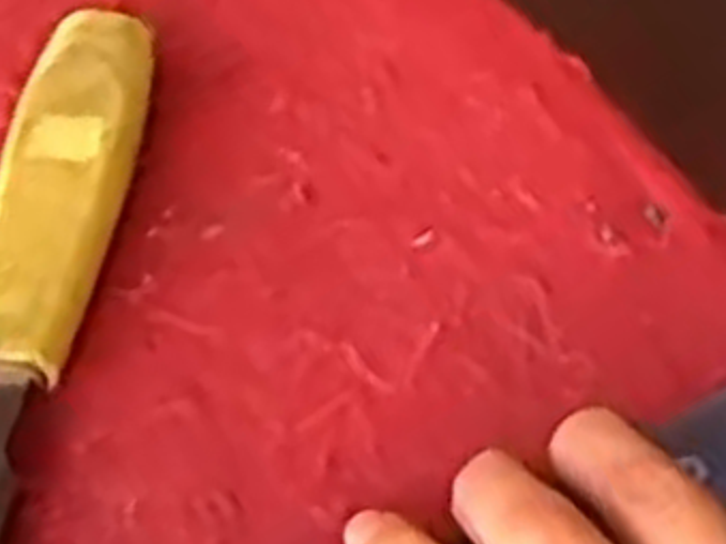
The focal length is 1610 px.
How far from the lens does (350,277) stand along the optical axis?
0.414m

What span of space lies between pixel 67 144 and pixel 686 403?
168 mm

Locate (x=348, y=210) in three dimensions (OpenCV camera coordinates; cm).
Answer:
(-0.4, -1.6, 42.9)

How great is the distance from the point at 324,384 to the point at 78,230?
7.2 cm

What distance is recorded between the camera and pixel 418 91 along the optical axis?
0.459 metres

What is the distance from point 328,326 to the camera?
403 millimetres

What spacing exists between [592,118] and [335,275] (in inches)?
3.74

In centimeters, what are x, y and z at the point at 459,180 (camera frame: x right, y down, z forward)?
(2.6, -2.5, 43.6)

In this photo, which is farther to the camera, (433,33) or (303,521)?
(433,33)

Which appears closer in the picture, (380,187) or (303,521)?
(303,521)

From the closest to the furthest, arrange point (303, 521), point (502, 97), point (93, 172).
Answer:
1. point (303, 521)
2. point (93, 172)
3. point (502, 97)

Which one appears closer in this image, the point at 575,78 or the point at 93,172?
the point at 93,172

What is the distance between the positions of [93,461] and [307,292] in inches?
2.72

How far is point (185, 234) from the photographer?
0.423 meters

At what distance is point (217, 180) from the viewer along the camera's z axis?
1.417 ft

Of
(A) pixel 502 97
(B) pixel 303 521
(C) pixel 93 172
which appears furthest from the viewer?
(A) pixel 502 97

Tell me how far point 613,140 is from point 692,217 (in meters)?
0.035

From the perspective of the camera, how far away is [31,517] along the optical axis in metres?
0.369

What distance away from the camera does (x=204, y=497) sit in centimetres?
37.5

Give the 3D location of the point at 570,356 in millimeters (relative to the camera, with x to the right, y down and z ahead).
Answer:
(52, 21, 397)

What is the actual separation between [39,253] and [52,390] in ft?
0.110

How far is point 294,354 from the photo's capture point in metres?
0.398

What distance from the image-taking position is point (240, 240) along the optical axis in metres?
0.421
